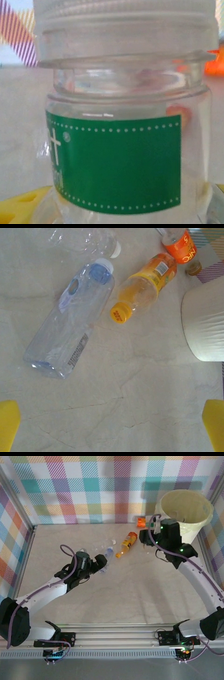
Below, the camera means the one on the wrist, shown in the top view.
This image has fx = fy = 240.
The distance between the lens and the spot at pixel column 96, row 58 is 2.9 in.
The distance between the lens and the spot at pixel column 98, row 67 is 3.0 in.
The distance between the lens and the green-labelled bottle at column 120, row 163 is 2.7 in.
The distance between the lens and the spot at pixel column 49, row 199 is 3.4 in.
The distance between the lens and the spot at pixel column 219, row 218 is 3.2 in.
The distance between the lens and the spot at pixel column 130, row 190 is 2.7 in.
